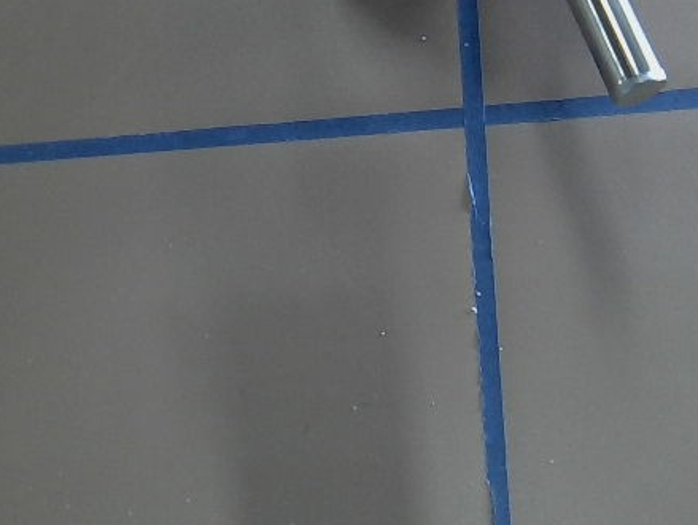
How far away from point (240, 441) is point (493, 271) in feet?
0.500

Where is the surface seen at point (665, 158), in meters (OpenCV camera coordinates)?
(0.152, -0.050, 0.342)

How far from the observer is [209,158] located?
15.01 inches

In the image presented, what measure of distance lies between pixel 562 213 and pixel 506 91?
0.066 meters

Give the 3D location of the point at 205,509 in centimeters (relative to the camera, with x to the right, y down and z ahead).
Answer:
(-7.1, 12.4, 38.0)

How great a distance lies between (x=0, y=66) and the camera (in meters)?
0.401

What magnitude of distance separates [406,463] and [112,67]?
253 millimetres

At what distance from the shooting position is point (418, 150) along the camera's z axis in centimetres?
36.3

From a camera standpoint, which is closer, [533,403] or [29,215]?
[533,403]

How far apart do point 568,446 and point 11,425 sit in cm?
28.4

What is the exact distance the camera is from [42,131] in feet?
1.303

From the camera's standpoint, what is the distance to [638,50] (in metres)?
0.236

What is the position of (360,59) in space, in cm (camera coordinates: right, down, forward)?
(0.6, -10.2, 36.8)

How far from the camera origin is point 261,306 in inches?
14.81

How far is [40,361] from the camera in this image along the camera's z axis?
0.396 metres

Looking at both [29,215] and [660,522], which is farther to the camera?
[29,215]

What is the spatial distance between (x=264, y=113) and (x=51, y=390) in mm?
181

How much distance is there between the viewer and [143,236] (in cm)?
38.7

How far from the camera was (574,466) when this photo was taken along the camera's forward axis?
34.9cm

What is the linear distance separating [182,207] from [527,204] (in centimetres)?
17.5

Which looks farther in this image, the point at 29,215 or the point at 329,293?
the point at 29,215
